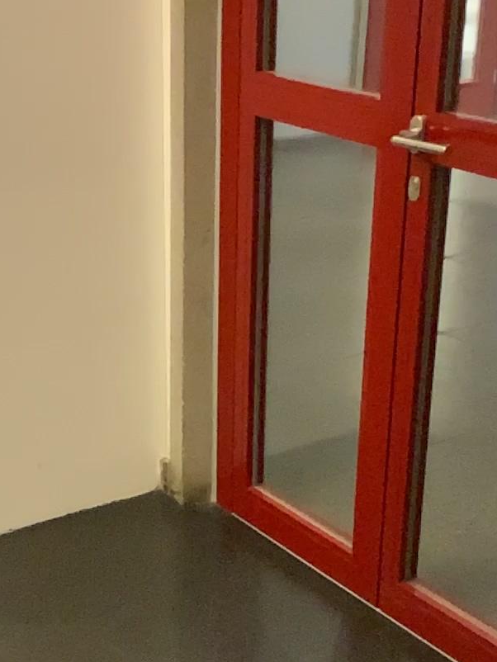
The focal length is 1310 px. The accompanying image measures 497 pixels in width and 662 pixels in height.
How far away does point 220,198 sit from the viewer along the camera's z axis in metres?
3.01

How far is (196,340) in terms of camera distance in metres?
3.24

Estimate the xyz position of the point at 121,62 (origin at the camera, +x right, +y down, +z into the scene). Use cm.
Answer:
(-29, -61, 302)

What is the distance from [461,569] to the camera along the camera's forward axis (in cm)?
303

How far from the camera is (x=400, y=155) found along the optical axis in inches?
98.5

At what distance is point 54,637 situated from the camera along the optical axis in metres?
2.75

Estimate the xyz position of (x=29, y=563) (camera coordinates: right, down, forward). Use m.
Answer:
(-0.52, 0.55, 3.05)

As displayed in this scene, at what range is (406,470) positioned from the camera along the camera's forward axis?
108 inches

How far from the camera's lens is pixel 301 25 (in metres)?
3.33

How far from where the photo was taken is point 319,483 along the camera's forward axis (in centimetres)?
360

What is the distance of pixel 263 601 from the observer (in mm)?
2908

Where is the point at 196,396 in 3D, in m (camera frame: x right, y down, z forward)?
(-0.13, 0.17, 3.29)
